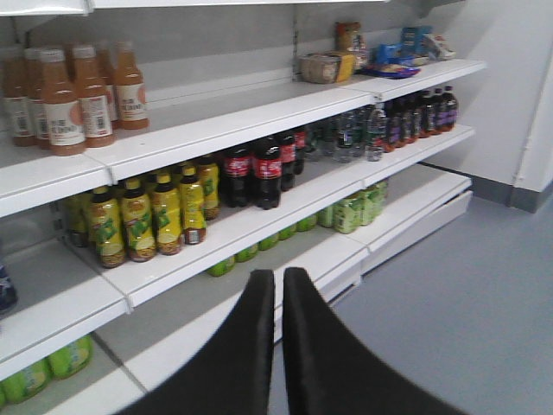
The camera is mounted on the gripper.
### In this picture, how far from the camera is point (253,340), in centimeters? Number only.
8.1

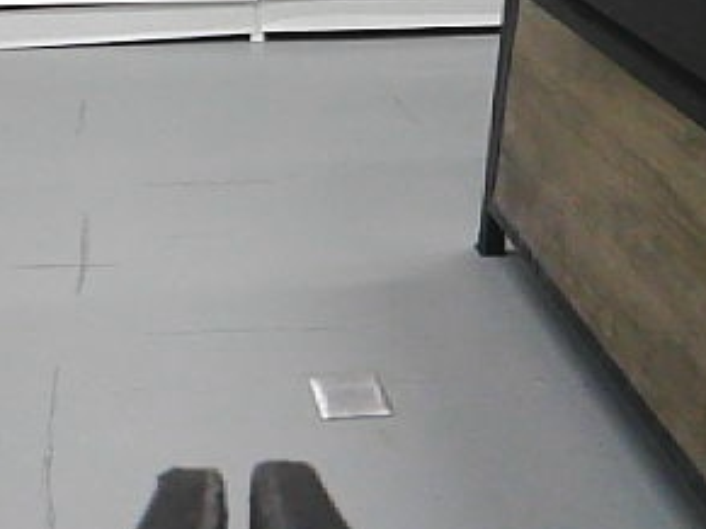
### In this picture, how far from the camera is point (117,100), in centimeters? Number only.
330.7

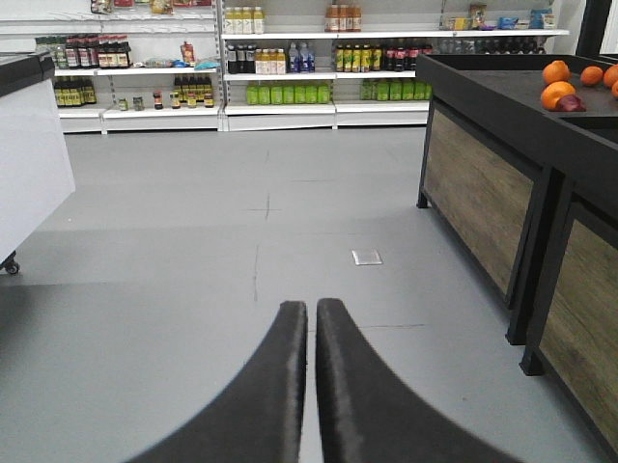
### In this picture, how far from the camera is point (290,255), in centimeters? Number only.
210.4

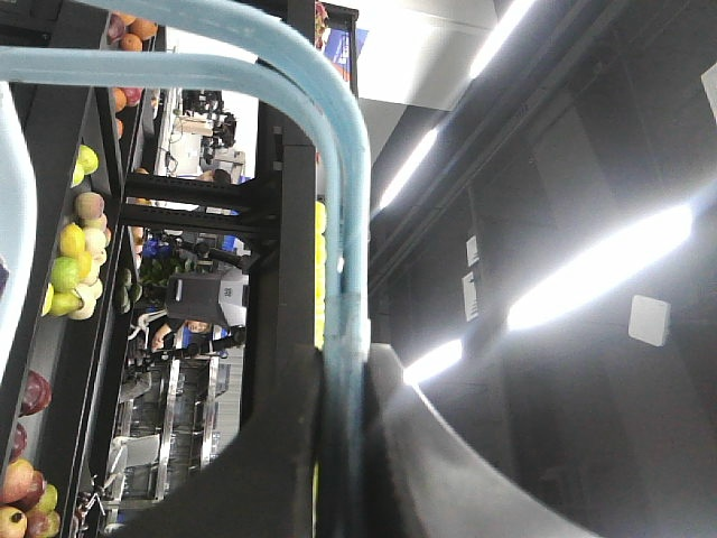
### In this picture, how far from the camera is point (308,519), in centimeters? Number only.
6.2

